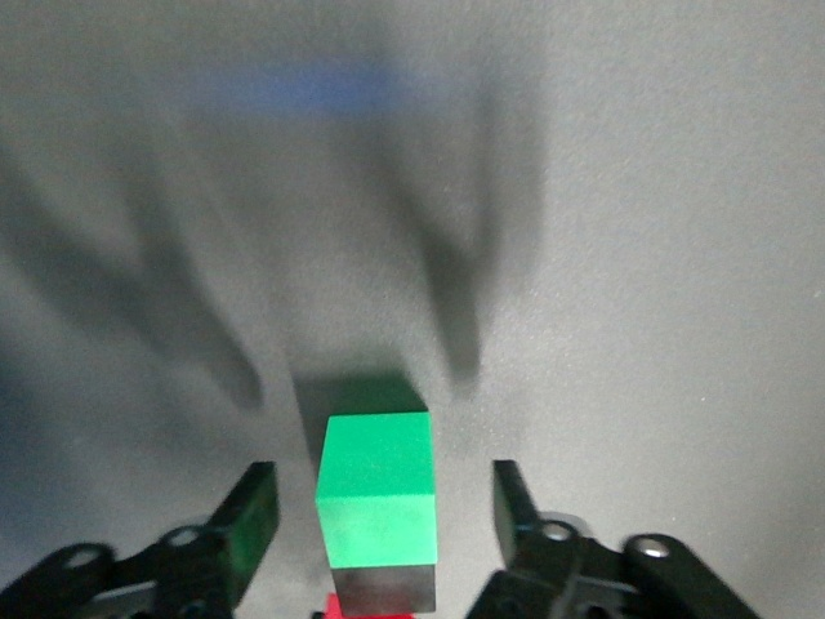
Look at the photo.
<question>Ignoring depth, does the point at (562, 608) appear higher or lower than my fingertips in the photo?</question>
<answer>lower</answer>
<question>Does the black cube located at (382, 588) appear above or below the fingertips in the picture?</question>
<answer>below</answer>
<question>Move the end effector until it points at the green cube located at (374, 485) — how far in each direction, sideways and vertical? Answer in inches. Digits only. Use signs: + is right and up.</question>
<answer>(-0.1, 0.6)</answer>
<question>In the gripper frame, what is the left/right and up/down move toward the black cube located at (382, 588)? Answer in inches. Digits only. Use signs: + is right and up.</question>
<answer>(0.0, -1.2)</answer>
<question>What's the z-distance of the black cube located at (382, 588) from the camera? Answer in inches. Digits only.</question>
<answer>6.6</answer>
